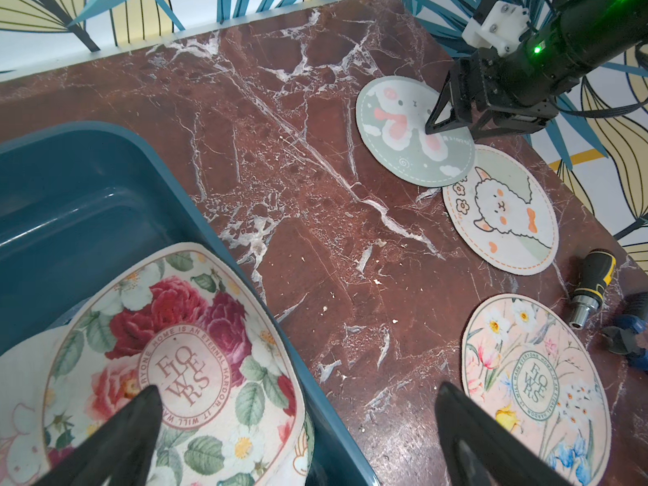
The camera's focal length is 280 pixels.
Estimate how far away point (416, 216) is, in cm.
33.7
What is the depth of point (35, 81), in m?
0.29
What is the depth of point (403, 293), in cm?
29.7
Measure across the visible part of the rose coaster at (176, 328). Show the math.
Actual span ≈ 15.8 cm
Opposite edges: (51, 365), (290, 363)
Span in the image = √((290 - 51)² + (365 - 363)²) = 239 px
